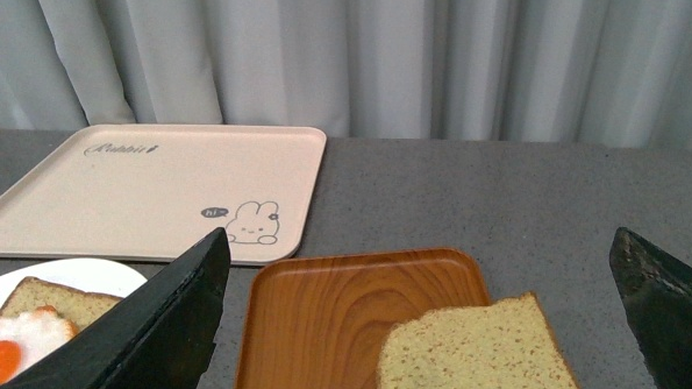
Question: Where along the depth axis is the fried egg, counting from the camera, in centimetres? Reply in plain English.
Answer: 36.4cm.

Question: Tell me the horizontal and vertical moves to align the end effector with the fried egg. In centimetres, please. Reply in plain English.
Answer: Go 28.0cm left and 25.0cm down.

